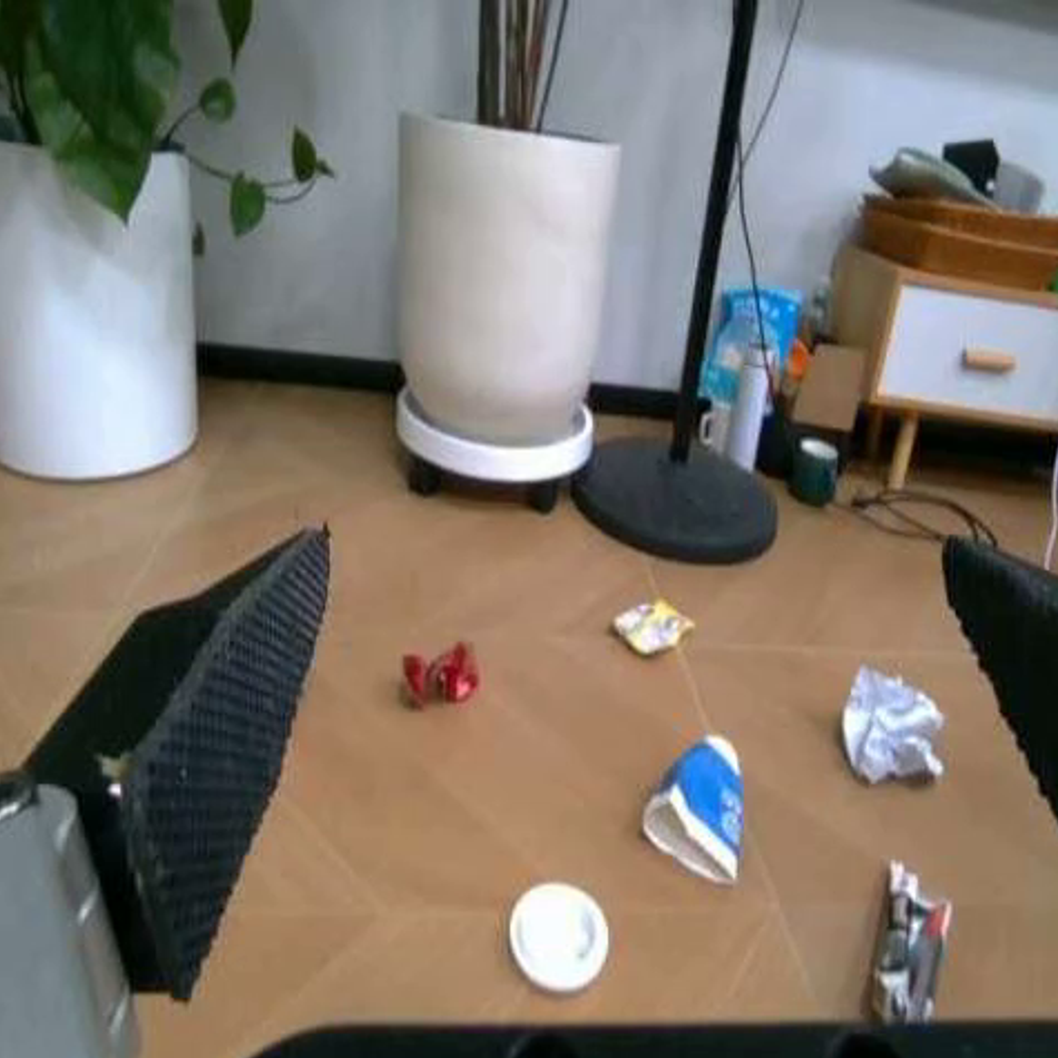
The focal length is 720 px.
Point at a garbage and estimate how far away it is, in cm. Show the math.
Pixel: (698, 809)
Edges: (642, 809), (742, 809)
Size in pixels = 742 − 642 = 100 px
Actual size ≈ 11.4 cm
Distance from the camera = focal length × actual size ÷ size in pixels = 720 × 11.4 ÷ 100 = 82.1 cm
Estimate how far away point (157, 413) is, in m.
1.280
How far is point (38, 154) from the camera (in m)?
1.056
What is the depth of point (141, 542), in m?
1.120
